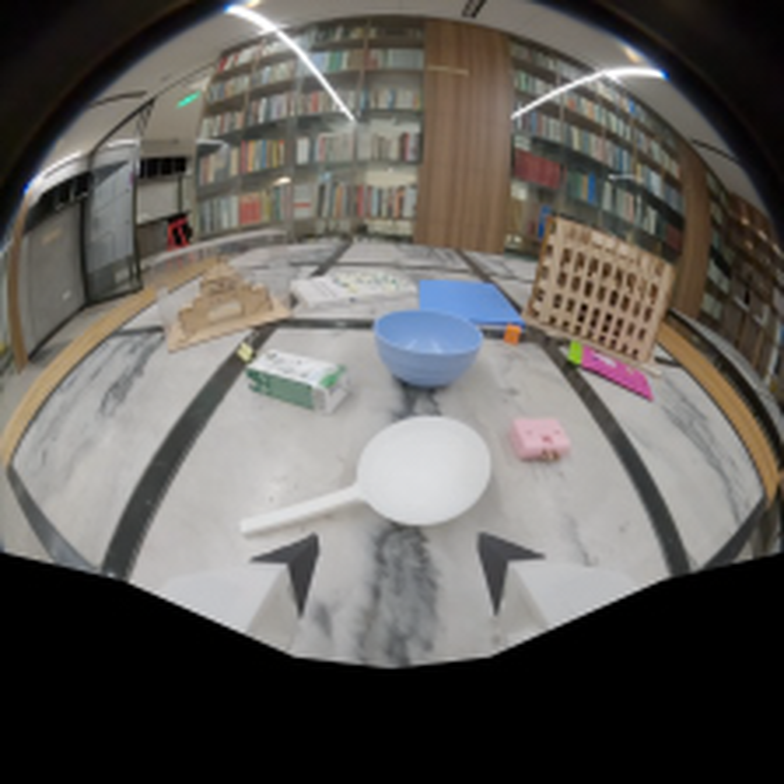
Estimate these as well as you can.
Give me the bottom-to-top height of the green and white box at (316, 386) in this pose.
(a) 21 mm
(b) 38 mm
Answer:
(b) 38 mm
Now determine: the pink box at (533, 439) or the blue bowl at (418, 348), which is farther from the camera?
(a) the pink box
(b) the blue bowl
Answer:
(b) the blue bowl
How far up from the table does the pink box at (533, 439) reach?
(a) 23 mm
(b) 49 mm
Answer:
(a) 23 mm
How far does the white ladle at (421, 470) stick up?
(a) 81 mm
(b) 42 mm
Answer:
(b) 42 mm
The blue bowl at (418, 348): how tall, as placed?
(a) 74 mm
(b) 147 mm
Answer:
(a) 74 mm
